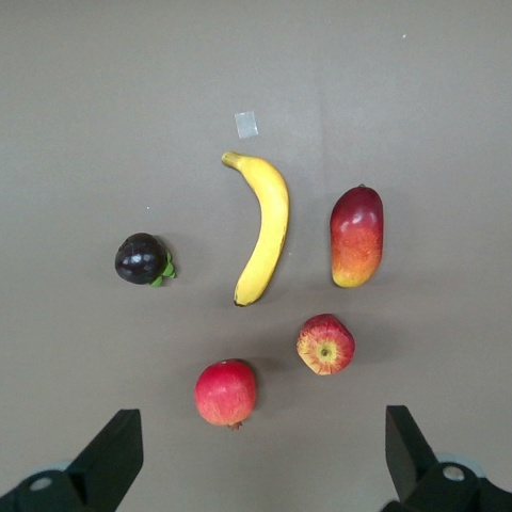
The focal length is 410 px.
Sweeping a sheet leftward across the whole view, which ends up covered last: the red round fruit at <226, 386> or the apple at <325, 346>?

the red round fruit

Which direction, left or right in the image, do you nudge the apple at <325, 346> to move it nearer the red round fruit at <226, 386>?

left

